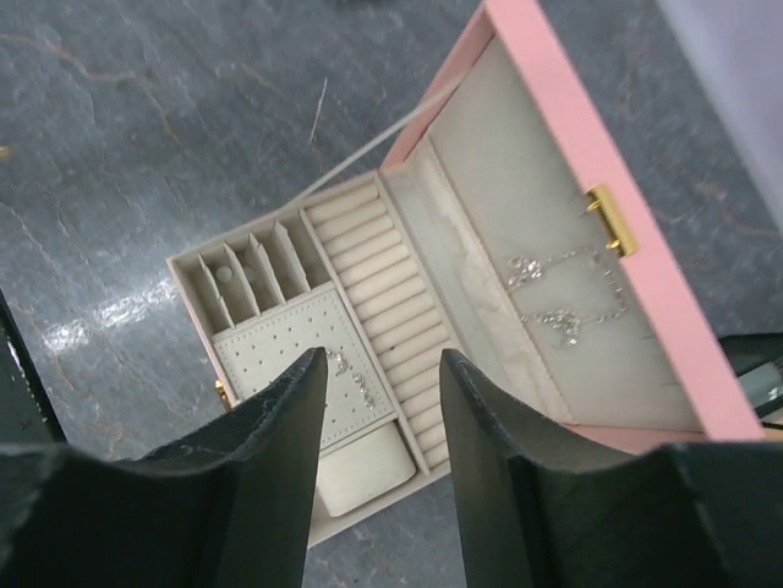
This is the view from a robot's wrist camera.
(1) Say whether the mixed jewelry @ [526, 268] is left of the gripper. True or false?
Solution: False.
(2) The box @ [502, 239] is on the left or the right of the end effector?
Solution: Right.
(3) how far do I still have to push forward to be even with the box
Use millimeters. No need to be exact.
Solution: ~141 mm.
(4) In the approach direction, what's the distance between the fingertips and the mixed jewelry @ [526, 268]? Use millimeters. No need to be exact.
Solution: ~120 mm.
